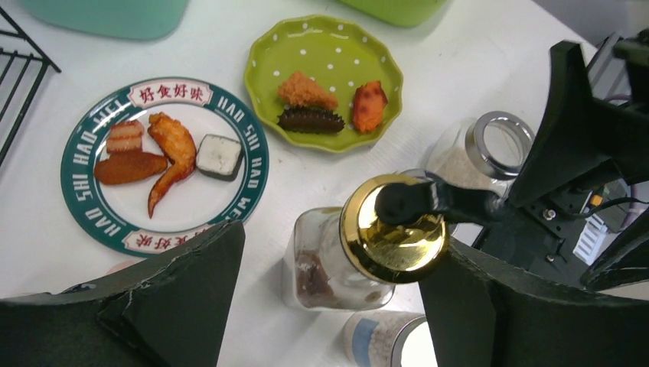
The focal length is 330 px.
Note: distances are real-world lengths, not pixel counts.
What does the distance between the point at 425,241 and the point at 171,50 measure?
421 millimetres

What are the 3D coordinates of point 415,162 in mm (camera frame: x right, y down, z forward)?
(108, -30, 411)

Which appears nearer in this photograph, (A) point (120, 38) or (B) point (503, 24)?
(A) point (120, 38)

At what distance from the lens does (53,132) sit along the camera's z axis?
1.147ft

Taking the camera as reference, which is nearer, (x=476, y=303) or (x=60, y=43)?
(x=476, y=303)

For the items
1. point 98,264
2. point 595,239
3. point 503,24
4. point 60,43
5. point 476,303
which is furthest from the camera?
point 503,24

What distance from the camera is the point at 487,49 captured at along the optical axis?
1.624 feet

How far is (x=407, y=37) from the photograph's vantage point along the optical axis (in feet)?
1.557

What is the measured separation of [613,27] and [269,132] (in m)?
0.595

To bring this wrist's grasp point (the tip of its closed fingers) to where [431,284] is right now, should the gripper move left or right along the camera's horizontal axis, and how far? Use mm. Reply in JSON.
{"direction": "right", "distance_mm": 39}

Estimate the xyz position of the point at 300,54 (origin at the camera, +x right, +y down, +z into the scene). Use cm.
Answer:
(-3.6, -16.9, 42.4)

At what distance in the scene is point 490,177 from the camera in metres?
0.319

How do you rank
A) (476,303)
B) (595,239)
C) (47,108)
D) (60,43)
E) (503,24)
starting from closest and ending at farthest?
(476,303), (47,108), (60,43), (595,239), (503,24)

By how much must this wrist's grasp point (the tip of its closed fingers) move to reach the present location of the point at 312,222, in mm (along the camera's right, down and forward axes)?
(-7, 0, 23)

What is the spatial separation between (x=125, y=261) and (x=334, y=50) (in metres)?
0.343

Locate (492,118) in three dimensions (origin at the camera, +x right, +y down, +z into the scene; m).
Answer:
(0.159, -0.066, 0.320)

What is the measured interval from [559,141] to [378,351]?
203mm

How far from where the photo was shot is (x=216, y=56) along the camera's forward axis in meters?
0.412

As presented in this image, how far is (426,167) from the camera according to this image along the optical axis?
1.338 ft

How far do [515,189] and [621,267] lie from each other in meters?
0.098

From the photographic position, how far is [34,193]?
1.075 feet

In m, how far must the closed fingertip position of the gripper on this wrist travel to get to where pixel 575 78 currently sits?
0.206

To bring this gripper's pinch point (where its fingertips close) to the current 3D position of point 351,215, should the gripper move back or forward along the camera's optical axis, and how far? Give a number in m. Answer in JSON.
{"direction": "back", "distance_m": 0.048}

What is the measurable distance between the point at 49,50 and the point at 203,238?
421 millimetres

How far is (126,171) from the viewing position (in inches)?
13.08

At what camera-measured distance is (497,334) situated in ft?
0.237

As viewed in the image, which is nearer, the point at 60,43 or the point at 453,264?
the point at 453,264
